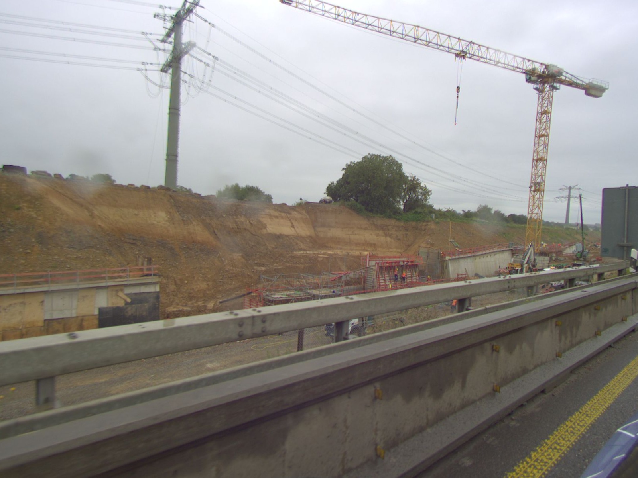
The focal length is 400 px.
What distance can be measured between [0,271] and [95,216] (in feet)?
60.0

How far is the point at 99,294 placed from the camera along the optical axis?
3262 cm

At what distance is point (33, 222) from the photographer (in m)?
36.7

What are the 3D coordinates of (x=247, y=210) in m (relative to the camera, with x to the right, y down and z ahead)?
(-13.38, -5.15, 73.23)

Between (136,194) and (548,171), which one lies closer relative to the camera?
(136,194)

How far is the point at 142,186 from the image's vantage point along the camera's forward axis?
60.4 m

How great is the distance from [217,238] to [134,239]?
1317 centimetres

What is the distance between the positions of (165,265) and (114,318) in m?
17.3

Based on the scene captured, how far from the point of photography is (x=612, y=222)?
468 inches

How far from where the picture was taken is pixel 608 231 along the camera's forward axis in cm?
1194

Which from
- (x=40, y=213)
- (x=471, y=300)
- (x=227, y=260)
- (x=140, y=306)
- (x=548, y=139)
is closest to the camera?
(x=140, y=306)

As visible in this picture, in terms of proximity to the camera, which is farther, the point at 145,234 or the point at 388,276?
the point at 388,276

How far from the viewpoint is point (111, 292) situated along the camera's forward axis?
33.2 meters

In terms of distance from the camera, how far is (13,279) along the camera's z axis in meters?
28.7

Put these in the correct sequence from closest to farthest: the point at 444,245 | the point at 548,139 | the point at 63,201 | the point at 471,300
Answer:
the point at 63,201
the point at 471,300
the point at 548,139
the point at 444,245

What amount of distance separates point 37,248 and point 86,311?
7991 mm

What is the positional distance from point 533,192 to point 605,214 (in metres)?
61.6

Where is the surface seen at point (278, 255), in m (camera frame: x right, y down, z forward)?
(-6.86, 2.78, 67.56)

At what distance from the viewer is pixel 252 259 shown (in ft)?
203

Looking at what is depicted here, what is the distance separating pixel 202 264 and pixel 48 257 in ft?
67.1

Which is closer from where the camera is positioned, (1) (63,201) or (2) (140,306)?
(2) (140,306)

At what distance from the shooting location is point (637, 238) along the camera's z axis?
1146 cm

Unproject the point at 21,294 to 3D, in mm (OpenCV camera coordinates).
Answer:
(-22325, 4054, 29338)
